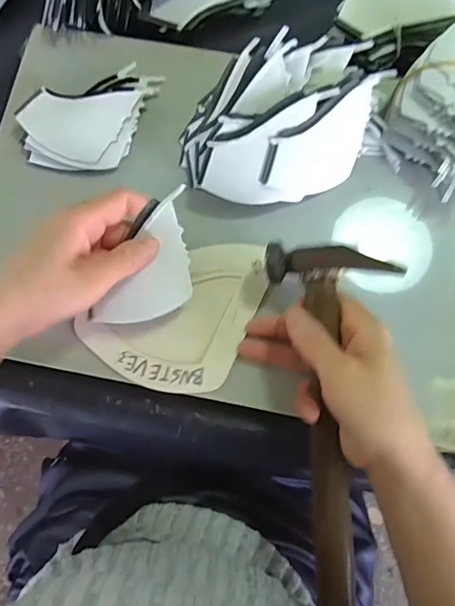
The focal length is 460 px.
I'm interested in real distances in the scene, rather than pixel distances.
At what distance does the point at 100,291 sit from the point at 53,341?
7.5cm

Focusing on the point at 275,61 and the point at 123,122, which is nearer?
the point at 275,61

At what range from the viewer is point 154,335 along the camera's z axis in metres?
0.345

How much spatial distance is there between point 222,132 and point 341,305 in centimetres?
15.0

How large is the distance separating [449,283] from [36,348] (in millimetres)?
316

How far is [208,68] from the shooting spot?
0.389 m

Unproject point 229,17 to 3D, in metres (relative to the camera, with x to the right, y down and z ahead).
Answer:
(0.002, -0.264, 0.426)

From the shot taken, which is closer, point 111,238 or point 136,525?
point 111,238

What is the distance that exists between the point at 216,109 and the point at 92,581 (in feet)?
1.037

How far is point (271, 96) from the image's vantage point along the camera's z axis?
1.109 feet

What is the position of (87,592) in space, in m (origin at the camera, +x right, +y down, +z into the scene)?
(-0.065, 0.134, 0.214)

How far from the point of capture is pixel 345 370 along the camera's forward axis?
0.268 metres

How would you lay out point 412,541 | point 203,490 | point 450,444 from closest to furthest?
point 412,541 → point 450,444 → point 203,490

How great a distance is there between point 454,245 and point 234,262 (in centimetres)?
17.0

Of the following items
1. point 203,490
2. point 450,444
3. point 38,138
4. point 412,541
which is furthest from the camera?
point 203,490

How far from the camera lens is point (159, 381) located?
0.337 meters

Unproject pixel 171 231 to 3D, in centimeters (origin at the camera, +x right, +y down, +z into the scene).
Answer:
(-4.0, -5.1, 32.6)

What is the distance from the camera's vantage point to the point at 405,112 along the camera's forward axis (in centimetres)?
34.1

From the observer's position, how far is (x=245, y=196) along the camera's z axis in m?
0.346

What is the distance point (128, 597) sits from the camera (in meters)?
0.217

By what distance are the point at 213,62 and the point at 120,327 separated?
234 mm

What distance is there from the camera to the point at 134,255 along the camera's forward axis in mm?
313

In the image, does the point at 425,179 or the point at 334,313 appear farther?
the point at 425,179
